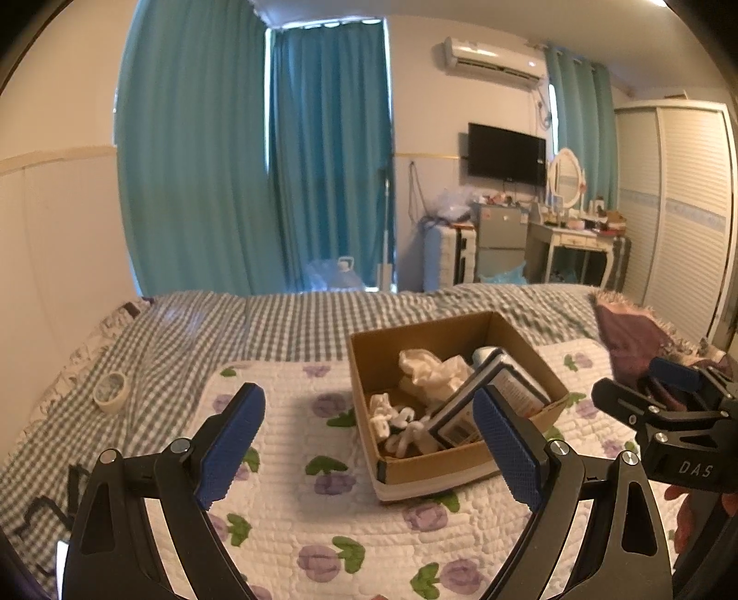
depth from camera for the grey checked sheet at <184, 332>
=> 0.54 meters
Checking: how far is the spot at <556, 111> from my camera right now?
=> 1.58 meters
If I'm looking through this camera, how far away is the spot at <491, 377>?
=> 0.25 meters
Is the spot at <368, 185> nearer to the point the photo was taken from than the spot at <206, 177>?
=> no
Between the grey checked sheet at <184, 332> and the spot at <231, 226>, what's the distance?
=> 0.94 meters
